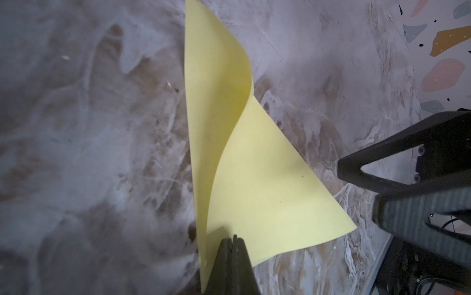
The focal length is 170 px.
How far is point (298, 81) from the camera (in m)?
0.141
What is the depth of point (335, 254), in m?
0.152
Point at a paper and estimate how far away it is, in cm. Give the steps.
Location: (255, 178)
Endpoints: (185, 21), (277, 254)
Apparent size = sqrt((277 - 185)**2 + (254 - 21)**2) = 251 px
Real size ~ 14.8 cm
Depth = focal length * real size / apparent size = 170 * 14.8 / 251 = 10.0 cm
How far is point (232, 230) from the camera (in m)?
0.097
